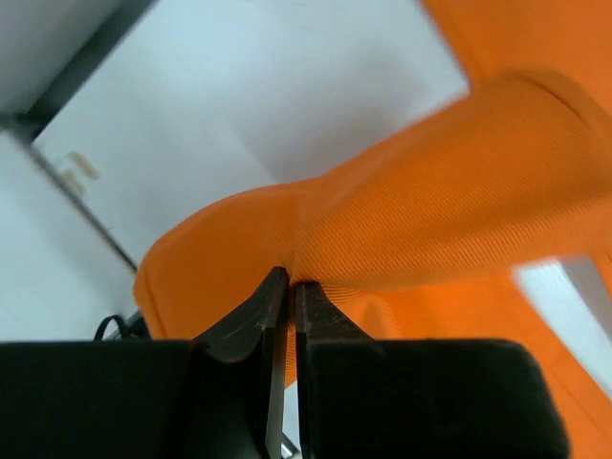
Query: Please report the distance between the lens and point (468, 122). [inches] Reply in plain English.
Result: The camera is separated from point (468, 122) by 6.3 inches.
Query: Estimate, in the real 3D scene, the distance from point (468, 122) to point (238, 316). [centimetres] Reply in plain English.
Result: Point (468, 122) and point (238, 316) sit about 12.8 centimetres from each other.
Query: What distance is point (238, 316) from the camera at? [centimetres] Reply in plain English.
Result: Point (238, 316) sits 9.5 centimetres from the camera.
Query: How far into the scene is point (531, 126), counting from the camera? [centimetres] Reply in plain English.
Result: Measured from the camera, point (531, 126) is 16.0 centimetres away.
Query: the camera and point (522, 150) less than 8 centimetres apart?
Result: No
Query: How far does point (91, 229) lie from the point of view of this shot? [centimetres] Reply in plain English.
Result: Point (91, 229) lies at roughly 32.6 centimetres from the camera.
